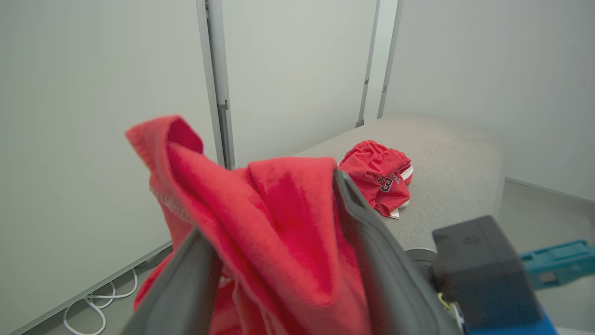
Give me the range from the camera to pixel 356,105. Measure in millimeters.
1512 mm

From the camera's point of view, which is nearer: pixel 85,222 or the seat near 456,153?
pixel 85,222

the depth at pixel 442,203 (millimeters)?
498 mm

What's the camera depth reading for pixel 242,74 (millimeters)?
776 mm

Where along the depth axis is pixel 240,97, counting from the camera (millimeters)?
798 mm

